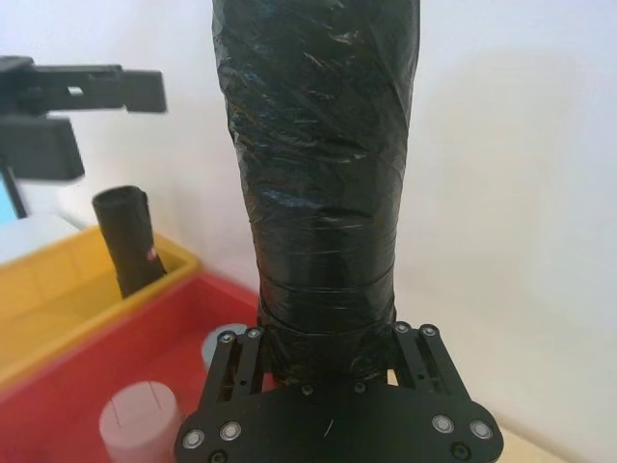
Where along the depth axis is the spot at (461,85), counting from the camera? Round it. Reply in plain English.
Roughly 0.20 meters from the viewpoint.
Can you estimate how far the spot at (3,218) is from the spot at (386,440)? Round it. Reply in plain English.
approx 0.91 meters
Determine the additional camera distance of the spot at (3,218) over the spot at (163,42). Round it. Reply in plain English.
Around 0.41 meters, I think.
what depth is the spot at (541,287) at
Round it. Reply in plain English.
Somewhere near 0.22 meters.
distance camera the spot at (386,440)
Round it. Reply in plain English.
About 0.10 meters from the camera.
